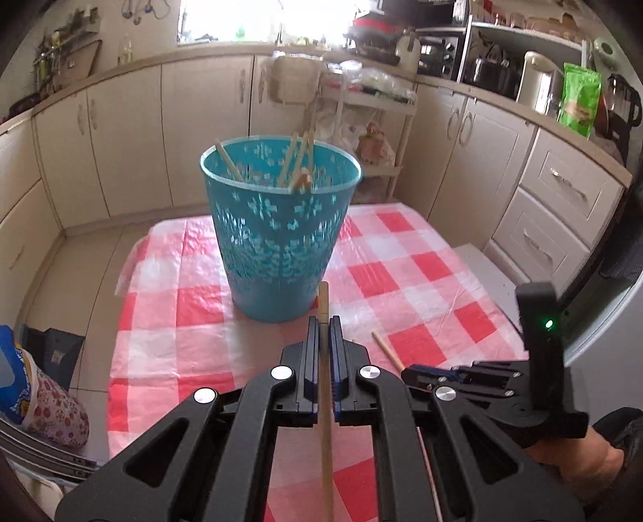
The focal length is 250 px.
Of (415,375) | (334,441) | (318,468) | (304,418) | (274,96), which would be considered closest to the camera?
(304,418)

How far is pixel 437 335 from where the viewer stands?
0.867 ft

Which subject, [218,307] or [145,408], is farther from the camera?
[218,307]

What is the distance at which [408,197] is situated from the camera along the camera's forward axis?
1.157 meters

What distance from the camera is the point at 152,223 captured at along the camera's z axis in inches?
39.57

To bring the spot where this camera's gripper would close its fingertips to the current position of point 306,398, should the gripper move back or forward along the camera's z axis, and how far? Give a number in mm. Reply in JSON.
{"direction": "back", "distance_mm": 62}

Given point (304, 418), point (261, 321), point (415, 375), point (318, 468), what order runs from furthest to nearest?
1. point (261, 321)
2. point (415, 375)
3. point (318, 468)
4. point (304, 418)

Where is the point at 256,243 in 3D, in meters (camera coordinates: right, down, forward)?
(-0.045, -0.013, 0.173)

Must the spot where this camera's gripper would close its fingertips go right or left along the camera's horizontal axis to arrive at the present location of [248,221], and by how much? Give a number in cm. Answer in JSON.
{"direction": "left", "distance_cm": 4.8}

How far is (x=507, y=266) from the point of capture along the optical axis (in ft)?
2.195

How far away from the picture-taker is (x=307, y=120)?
929mm

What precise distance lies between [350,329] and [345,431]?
0.112 metres

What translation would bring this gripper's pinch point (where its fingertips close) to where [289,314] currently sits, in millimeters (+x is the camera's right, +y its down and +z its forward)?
(-30, 19, 117)

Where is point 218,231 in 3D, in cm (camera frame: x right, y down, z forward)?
(-8.2, -2.4, 18.8)

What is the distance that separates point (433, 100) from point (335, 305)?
1.061 metres

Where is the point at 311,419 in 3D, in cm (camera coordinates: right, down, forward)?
(-0.3, 4.8, 6.4)

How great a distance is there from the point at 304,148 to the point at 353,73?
666 mm

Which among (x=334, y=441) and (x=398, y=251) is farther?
(x=398, y=251)

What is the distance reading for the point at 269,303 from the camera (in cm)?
22.8

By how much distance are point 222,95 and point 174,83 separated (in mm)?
216

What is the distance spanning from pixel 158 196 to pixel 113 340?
2.240 ft

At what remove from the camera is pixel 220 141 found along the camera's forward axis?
2.906 feet

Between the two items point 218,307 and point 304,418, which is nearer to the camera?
point 304,418

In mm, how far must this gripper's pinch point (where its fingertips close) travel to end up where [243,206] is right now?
88

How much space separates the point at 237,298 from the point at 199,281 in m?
0.072

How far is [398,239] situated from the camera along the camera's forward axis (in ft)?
1.299

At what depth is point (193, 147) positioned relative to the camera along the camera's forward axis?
86.0 cm
